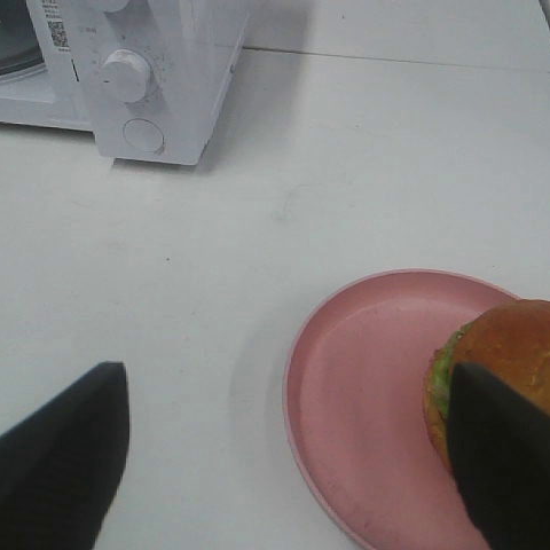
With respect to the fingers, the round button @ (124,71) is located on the left.
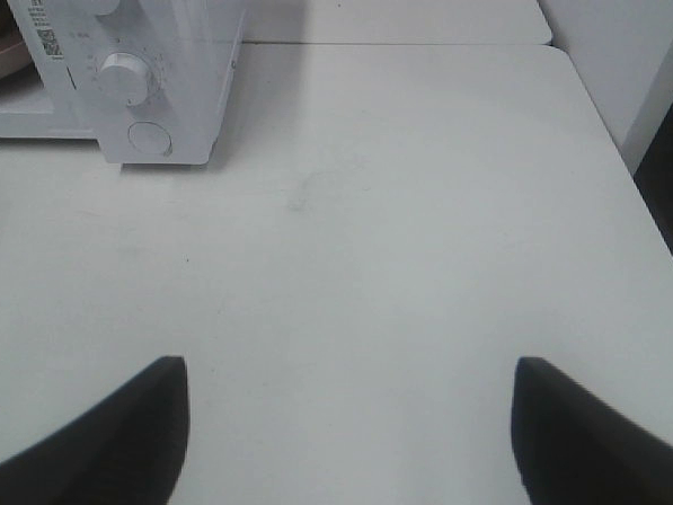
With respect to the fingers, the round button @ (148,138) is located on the left.
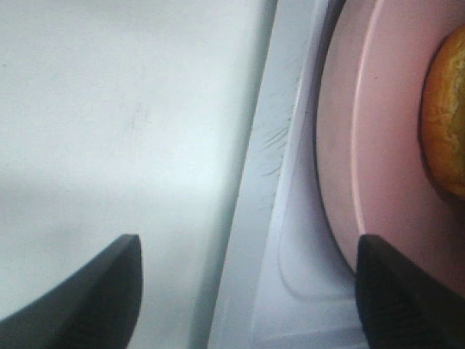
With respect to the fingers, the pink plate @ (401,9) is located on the right.
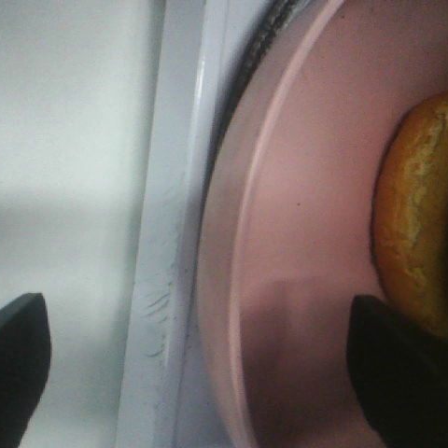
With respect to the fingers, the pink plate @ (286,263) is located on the right.
